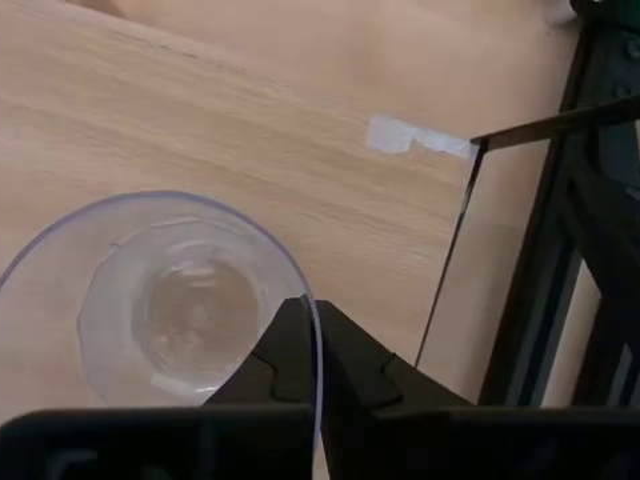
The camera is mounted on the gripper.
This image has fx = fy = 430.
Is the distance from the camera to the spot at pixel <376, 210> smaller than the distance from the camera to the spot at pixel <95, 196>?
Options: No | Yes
No
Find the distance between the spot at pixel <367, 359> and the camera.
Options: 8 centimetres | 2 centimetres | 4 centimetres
8 centimetres
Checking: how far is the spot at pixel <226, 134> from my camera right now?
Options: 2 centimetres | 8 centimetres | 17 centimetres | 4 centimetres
17 centimetres
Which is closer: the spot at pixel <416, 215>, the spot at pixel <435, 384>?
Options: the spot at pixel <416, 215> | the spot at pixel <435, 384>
the spot at pixel <435, 384>
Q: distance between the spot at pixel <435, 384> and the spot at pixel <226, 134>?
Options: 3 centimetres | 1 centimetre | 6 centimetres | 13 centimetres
13 centimetres
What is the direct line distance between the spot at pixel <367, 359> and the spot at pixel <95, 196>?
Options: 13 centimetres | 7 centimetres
13 centimetres
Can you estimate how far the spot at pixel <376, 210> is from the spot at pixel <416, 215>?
2 centimetres
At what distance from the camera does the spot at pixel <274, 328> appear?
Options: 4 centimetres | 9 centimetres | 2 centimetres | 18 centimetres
9 centimetres
